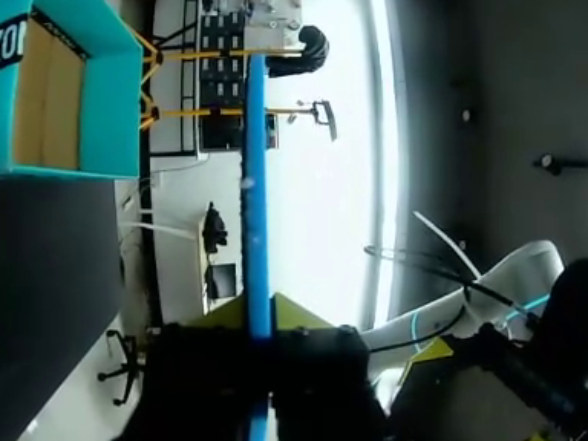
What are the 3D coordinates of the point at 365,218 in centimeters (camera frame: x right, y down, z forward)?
(74.9, -1.5, 334.2)

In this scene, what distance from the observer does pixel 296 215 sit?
3189 millimetres

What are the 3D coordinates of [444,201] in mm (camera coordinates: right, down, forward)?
(1658, -168, 3265)

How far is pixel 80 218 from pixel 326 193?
2742 mm

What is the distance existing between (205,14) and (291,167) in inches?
65.86

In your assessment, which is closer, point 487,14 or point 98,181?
point 98,181

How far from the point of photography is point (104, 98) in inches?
22.17

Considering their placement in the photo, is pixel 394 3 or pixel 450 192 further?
pixel 450 192

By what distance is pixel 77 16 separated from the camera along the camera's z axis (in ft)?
1.20

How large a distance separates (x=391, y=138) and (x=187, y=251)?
2.36m

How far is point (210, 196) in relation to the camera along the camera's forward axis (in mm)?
3034

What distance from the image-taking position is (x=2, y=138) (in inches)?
7.82

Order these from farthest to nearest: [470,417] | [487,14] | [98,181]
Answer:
[470,417] > [487,14] > [98,181]

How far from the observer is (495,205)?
9.048 ft

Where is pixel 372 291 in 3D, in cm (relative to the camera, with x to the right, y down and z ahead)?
(89.2, 80.9, 350.8)

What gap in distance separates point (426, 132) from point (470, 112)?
55.3cm

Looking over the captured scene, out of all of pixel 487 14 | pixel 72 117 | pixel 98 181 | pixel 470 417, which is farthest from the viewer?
pixel 470 417

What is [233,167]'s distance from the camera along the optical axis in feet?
9.89

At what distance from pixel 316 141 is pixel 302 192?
1.691ft

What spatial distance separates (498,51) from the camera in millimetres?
2304

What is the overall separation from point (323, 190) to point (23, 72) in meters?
2.95

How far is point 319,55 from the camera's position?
7.497ft

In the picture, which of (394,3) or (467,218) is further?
(467,218)
